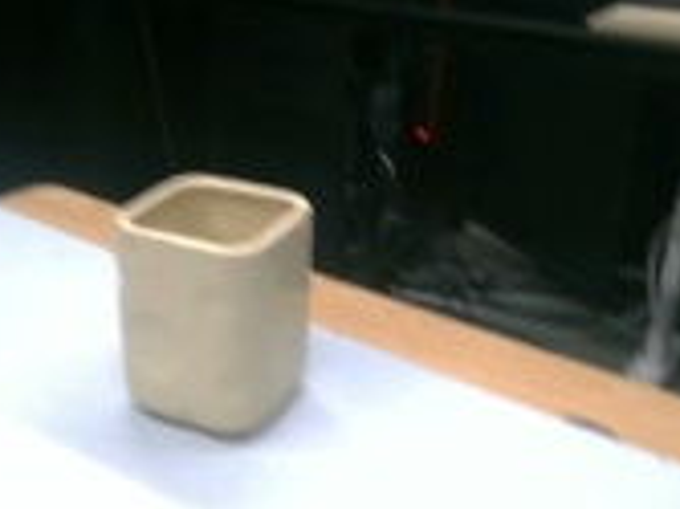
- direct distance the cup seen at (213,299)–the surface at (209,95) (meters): 1.7
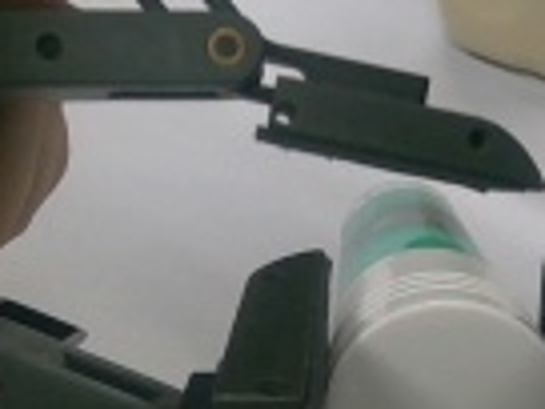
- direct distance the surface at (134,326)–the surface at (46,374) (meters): 0.2
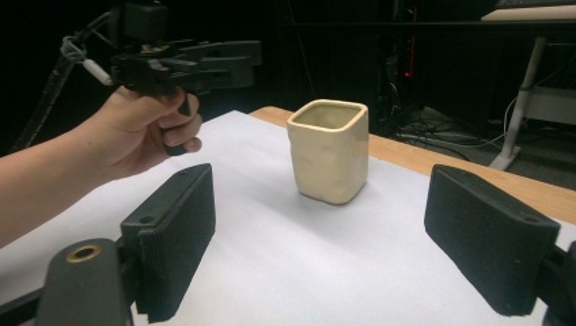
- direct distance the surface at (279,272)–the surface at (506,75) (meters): 1.8
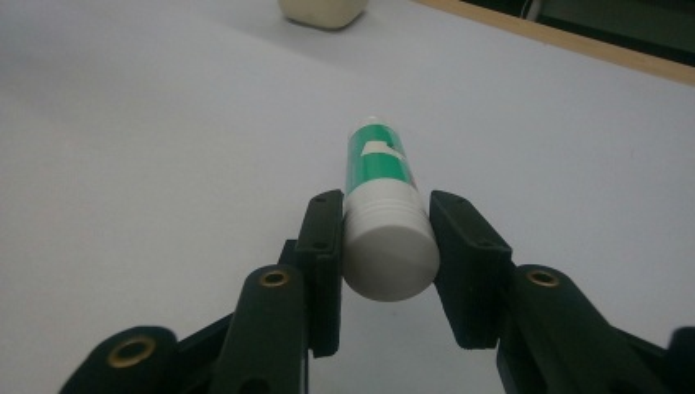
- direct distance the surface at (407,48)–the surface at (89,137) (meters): 0.3
